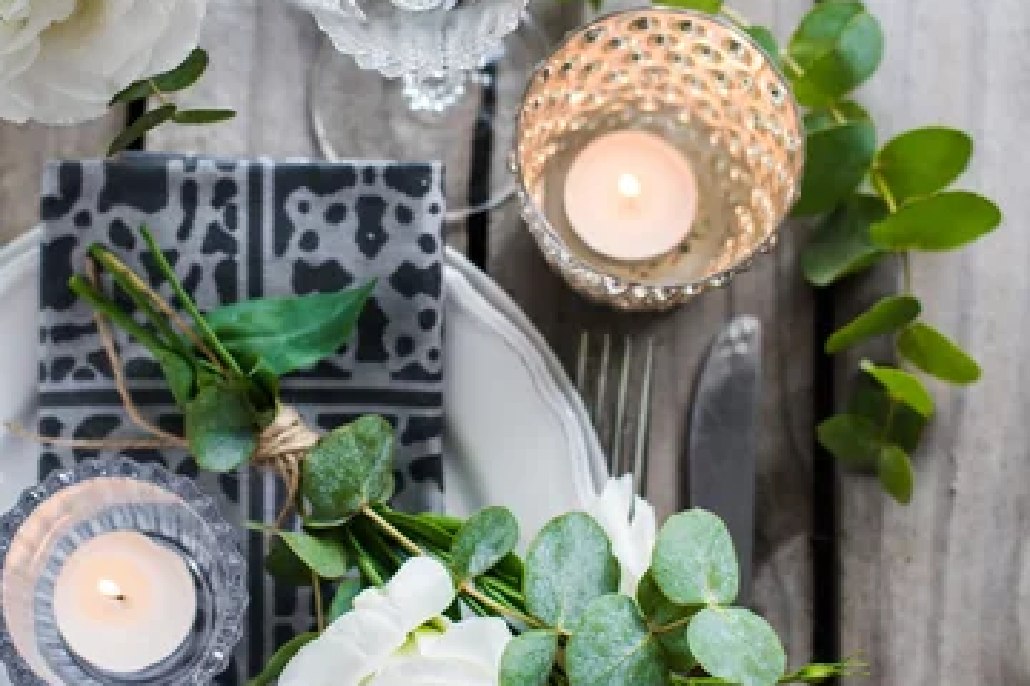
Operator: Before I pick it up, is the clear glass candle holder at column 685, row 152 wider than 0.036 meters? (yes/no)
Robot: Yes
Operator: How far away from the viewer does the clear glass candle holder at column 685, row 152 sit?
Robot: 0.734 meters
